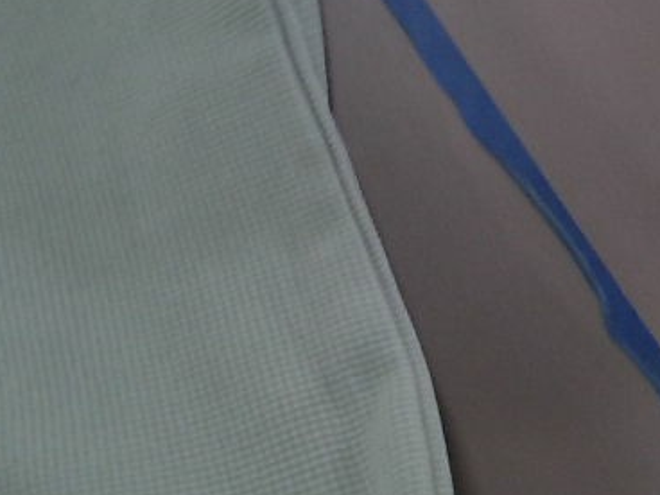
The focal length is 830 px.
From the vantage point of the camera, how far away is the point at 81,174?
0.798 feet

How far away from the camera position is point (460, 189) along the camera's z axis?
0.746 ft

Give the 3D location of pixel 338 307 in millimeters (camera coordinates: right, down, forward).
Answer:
(2, 16, 223)

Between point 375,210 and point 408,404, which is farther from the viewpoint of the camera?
point 375,210

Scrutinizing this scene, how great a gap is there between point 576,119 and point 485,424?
8.6 cm

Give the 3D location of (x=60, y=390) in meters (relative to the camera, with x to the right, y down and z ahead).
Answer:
(-0.075, 0.040, 0.231)

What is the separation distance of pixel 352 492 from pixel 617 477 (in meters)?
0.07

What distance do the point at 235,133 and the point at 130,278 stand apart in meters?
0.05

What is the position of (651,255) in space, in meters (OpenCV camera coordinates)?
(0.085, 0.002, 0.216)

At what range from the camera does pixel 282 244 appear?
231mm

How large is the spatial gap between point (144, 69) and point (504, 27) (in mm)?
103

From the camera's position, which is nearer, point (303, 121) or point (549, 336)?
point (549, 336)

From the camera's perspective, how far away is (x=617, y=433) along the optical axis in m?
0.21

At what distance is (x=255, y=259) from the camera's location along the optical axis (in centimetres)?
23.1

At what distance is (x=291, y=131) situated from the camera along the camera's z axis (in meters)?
0.24

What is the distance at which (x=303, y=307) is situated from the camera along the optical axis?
225mm

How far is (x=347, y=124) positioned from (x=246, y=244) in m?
0.04

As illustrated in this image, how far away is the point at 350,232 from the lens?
0.23m

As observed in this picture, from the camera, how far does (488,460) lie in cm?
21.4

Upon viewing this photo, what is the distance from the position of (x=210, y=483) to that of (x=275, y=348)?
39mm

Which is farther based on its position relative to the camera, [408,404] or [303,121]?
[303,121]
